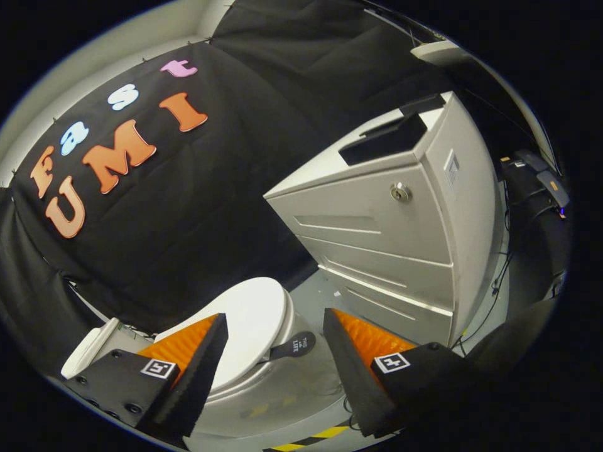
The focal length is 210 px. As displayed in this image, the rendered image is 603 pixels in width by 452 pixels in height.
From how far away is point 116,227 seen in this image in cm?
79.9

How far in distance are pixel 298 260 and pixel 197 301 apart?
77.1cm

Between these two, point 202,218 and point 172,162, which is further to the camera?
point 202,218

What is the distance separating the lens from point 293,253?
1.343m

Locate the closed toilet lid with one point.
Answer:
[243, 326]

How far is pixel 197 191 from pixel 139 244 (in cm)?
50.1

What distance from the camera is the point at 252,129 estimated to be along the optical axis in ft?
3.199

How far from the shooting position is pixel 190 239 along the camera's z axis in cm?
102.8

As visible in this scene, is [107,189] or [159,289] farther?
[159,289]

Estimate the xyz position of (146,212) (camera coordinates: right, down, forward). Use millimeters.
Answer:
(-812, -94, 866)

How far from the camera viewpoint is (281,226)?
1.240m

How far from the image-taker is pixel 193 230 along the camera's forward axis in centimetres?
101.9

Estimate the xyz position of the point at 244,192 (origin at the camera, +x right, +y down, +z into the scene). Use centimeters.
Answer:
(-30.6, -21.3, 107.9)

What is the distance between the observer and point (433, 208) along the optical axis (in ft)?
0.526

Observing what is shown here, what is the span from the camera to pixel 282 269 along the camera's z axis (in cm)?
135.3

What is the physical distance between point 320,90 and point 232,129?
56.0cm

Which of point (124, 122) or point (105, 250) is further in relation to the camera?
point (105, 250)

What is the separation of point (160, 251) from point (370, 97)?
1.504m
